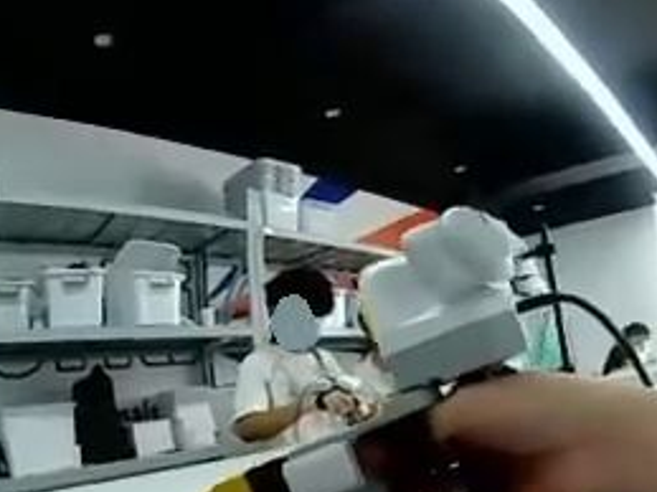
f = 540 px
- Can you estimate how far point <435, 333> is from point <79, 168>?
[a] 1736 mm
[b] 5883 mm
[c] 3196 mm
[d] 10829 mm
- [c]
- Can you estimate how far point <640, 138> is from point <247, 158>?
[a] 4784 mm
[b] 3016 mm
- [b]
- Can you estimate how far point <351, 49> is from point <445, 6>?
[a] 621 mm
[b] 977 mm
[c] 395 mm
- [a]
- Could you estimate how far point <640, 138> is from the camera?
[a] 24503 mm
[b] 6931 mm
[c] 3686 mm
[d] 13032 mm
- [c]
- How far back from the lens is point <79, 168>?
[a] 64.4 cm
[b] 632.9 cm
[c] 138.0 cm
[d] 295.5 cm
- [d]
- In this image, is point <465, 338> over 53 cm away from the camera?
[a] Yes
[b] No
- [b]
